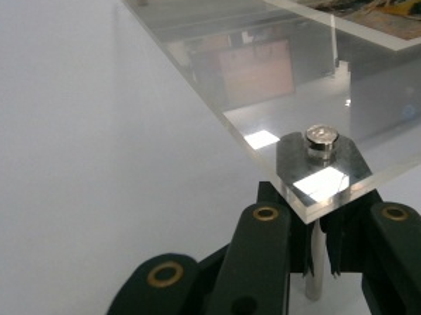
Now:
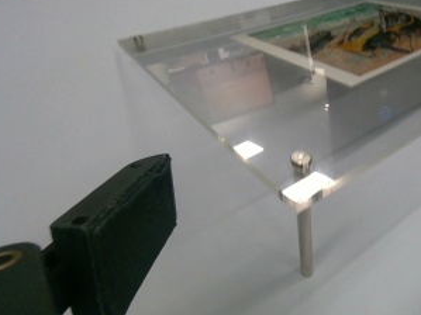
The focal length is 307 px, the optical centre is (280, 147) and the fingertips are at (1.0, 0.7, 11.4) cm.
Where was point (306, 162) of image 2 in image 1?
[328, 141]
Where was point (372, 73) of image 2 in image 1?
out of view
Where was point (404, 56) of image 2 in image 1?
out of view
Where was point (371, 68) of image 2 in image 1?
out of view
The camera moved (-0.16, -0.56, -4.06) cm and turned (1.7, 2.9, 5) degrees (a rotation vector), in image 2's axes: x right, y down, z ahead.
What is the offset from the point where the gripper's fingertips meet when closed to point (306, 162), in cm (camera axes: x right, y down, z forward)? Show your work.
Same point in image 1: (328, 141)
Lens distortion: small
Corrected for the turn = (328, 141) rotated by (-1.7, -2.9, -5) degrees = (312, 147)
Disparity in y = 147 - 162 = -15 px
Pixels from centre = 147 - 147 = 0 px
Depth = (focal length * move down - pixels from centre * move ahead) / disparity = (307 * (-0.56) - 0 * (-4.06)) / (-15) = (-171.92 - 0) / (-15) = -171.92 / (-15) = 11.5 cm
Right of the camera = (x - centre x) * depth / focal length = (306 - 280) * 11.5 / 307 = 1.0 cm
Down from the camera = (y - centre y) * depth / focal length = (162 - 147) * 11.5 / 307 = 0.6 cm
Offset = (right, down, depth) - fingertips = (1.0, 0.6, 11.5) - (1.0, 0.7, 11.4) = (0.0, -0.1, 0.1) cm
Between the fingers? yes
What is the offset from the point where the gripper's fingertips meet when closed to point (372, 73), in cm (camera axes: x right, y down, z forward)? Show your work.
Same point in image 1: out of view, so can't triangulate
Estimated depth ≈ 17.9 cm
Right of the camera = (x - centre x) * depth / focal length = (372 - 280) * 17.9 / 307 = 5.4 cm
Down from the camera = (y - centre y) * depth / focal length = (73 - 147) * 17.9 / 307 = -4.3 cm
Offset = (right, down, depth) - fingertips = (5.4, -4.3, 17.9) - (1.0, 0.7, 11.4) = (4.4, -5.0, 6.5) cm
Between the fingers? no
